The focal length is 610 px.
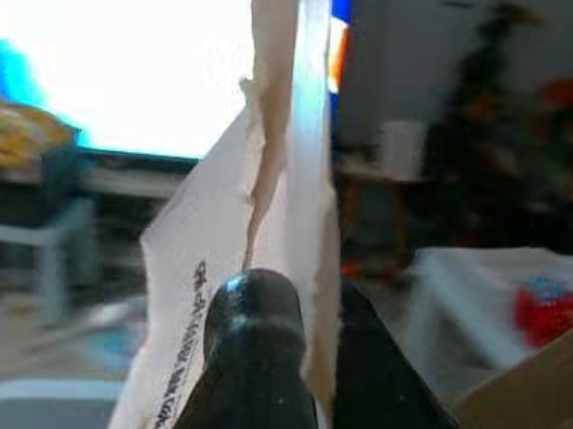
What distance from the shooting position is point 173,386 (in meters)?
0.129

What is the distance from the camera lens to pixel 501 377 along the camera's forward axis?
0.722 feet

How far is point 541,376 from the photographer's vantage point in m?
0.215

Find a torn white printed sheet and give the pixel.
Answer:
[179, 284]

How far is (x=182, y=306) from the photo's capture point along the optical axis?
153 millimetres

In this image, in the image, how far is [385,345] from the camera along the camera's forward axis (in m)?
0.081

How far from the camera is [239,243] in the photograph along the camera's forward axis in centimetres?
14.2

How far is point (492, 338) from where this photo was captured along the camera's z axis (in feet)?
3.155
